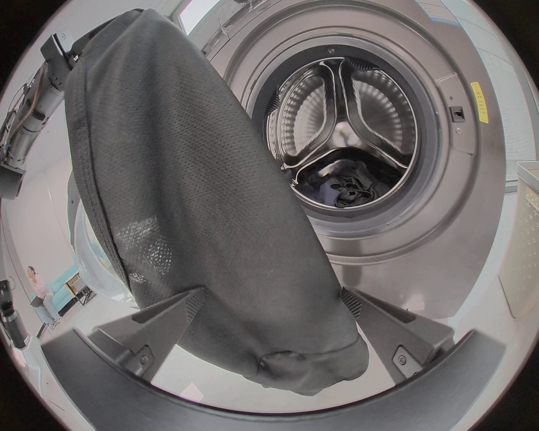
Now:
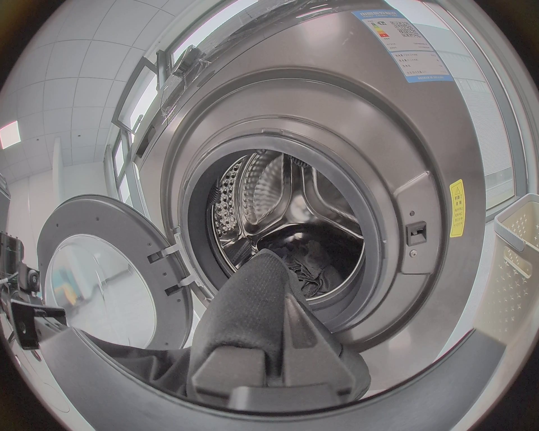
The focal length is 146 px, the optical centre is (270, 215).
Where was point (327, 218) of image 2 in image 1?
[370, 143]
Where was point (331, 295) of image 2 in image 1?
[388, 196]
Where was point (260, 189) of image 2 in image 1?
[301, 119]
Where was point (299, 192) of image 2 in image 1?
[343, 118]
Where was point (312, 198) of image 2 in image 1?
[357, 124]
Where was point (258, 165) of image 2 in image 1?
[298, 96]
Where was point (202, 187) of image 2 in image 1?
[268, 88]
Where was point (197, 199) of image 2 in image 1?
[261, 100]
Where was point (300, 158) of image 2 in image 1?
[370, 51]
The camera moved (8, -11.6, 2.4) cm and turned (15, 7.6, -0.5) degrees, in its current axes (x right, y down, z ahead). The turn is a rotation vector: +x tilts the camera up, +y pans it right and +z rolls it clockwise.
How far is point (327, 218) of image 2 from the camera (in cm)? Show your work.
Match in image 1: (370, 143)
Lens distortion: too large to triangulate
Depth ≈ 41.5 cm
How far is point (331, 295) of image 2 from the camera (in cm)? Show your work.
Match in image 1: (388, 196)
Lens distortion: too large to triangulate
Depth ≈ 22.7 cm
